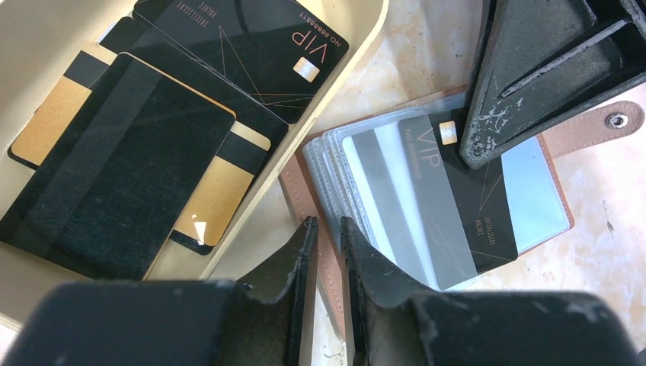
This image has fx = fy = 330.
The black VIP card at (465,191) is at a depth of 6.7 in.
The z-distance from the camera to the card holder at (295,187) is 6.3 in.
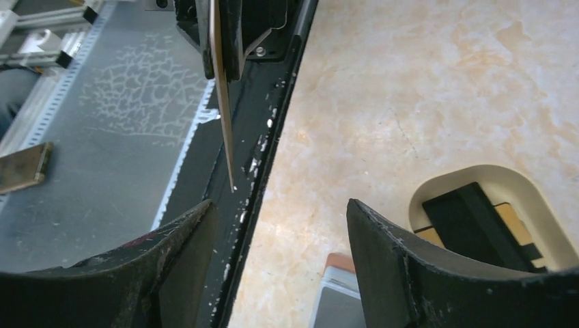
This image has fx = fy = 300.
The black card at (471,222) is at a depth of 10.1 in.
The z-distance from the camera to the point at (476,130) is 11.7 in.
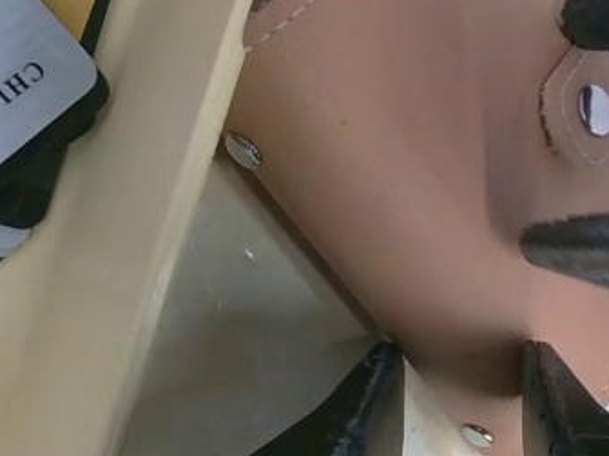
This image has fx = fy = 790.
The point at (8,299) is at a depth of 4.6 in.
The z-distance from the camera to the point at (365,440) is 3.8 in.
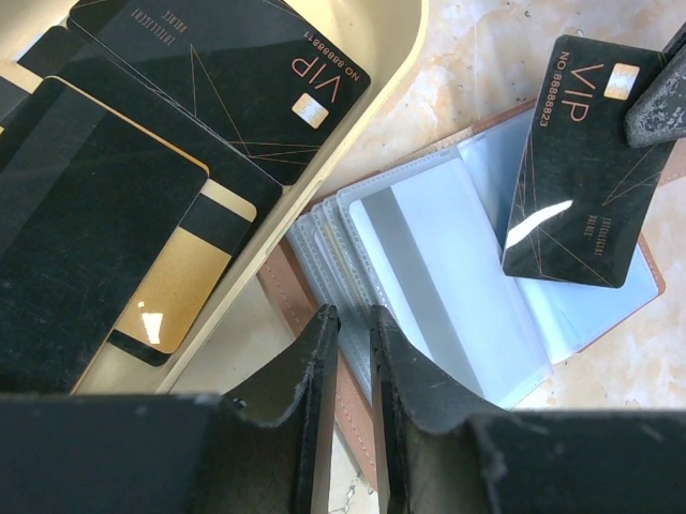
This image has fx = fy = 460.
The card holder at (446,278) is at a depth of 6.2 in.
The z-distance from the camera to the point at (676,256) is 8.7 in.
